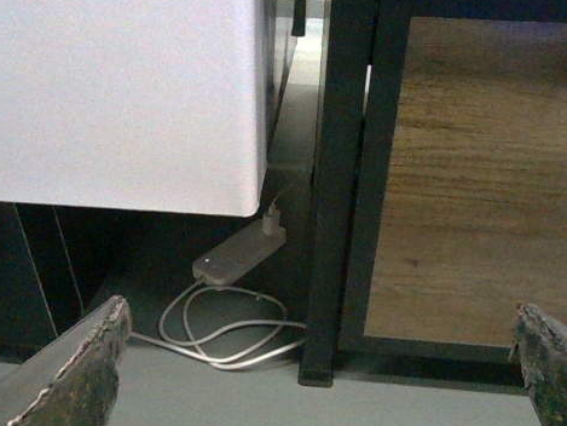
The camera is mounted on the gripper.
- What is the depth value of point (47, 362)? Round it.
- Looks like 7 centimeters.
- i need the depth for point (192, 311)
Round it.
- The camera is 86 centimeters from point (192, 311).
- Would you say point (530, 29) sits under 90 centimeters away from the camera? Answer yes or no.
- Yes.
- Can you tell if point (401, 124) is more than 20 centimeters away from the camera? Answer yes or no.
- Yes.
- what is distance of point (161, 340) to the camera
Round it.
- 81 centimeters.
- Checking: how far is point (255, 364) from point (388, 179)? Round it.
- 41 centimeters or so.
